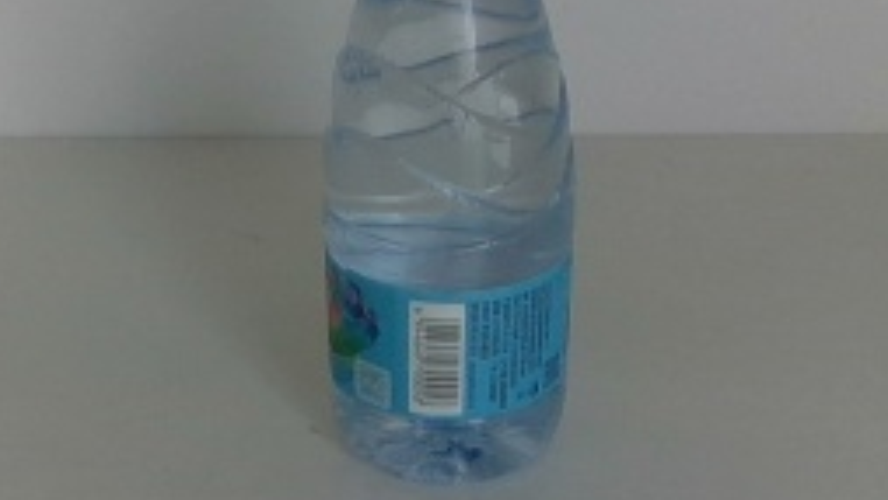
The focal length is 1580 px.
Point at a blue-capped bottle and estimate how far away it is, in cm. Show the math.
Location: (449, 113)
Endpoints: (326, 155), (571, 155)
Apparent size = 571 - 326 = 245 px
Real size ≈ 5.9 cm
Depth = focal length * real size / apparent size = 1580 * 5.9 / 245 = 38.0 cm
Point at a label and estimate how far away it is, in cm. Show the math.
Location: (442, 354)
Endpoints: (331, 342), (565, 338)
Apparent size = sqrt((565 - 331)^2 + (342 - 338)^2) = 234 px
Real size ≈ 5.9 cm
Depth = focal length * real size / apparent size = 1580 * 5.9 / 234 = 39.8 cm
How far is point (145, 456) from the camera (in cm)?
43.9
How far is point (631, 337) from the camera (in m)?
0.490
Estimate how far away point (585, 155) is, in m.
0.620
